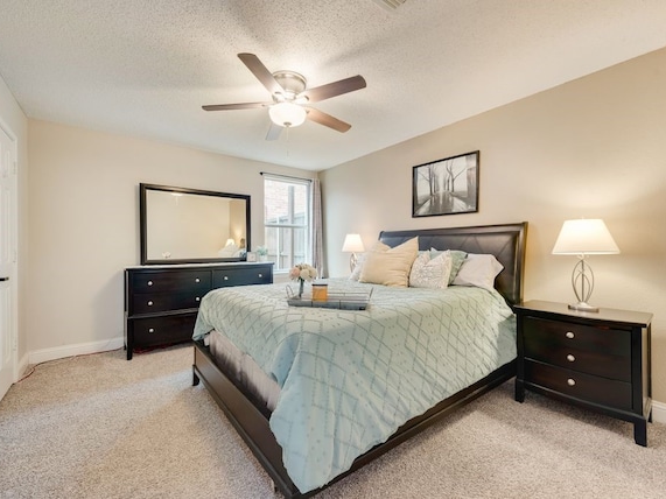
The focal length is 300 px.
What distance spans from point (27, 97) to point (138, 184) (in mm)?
1199

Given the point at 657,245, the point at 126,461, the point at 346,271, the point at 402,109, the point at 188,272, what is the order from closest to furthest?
the point at 126,461 → the point at 657,245 → the point at 402,109 → the point at 188,272 → the point at 346,271

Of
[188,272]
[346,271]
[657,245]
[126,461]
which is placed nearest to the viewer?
[126,461]

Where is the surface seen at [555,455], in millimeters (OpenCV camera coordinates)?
(1244, 1154, 1735)

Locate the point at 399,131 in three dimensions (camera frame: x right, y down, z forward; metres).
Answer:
(0.75, -1.36, 3.47)

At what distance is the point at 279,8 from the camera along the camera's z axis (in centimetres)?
165

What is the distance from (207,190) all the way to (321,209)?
6.12ft

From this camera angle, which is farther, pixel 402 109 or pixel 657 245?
pixel 402 109

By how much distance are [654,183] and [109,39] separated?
374cm

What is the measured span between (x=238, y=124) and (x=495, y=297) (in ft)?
9.80

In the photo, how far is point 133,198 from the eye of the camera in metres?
3.51

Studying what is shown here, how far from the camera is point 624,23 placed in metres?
1.86

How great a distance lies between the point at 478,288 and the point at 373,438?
5.50 ft

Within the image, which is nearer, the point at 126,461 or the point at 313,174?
the point at 126,461

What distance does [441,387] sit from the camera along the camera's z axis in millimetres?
1819

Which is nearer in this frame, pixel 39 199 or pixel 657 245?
pixel 657 245

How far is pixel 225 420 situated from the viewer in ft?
6.53

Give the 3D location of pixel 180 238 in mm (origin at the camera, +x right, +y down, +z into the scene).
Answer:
(-1981, -143, 3783)

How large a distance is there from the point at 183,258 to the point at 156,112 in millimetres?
1744

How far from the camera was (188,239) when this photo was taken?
3847 millimetres

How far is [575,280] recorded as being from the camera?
247 centimetres

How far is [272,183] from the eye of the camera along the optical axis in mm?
4790

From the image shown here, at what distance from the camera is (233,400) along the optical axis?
5.83ft
